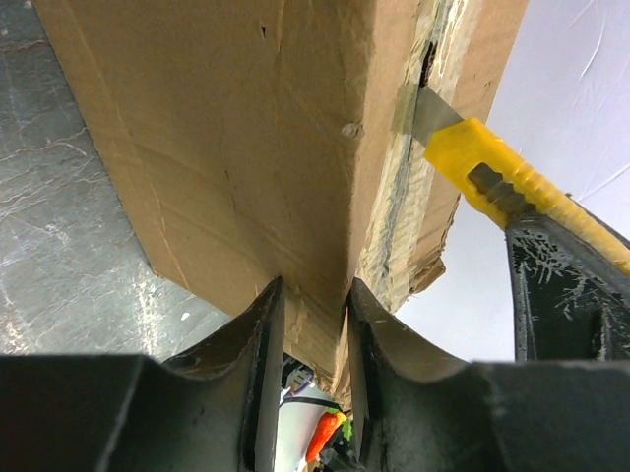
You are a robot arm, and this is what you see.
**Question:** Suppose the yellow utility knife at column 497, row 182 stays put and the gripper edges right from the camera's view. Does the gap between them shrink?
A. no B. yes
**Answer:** B

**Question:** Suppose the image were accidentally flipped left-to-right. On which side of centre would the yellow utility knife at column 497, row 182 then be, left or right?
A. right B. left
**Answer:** B

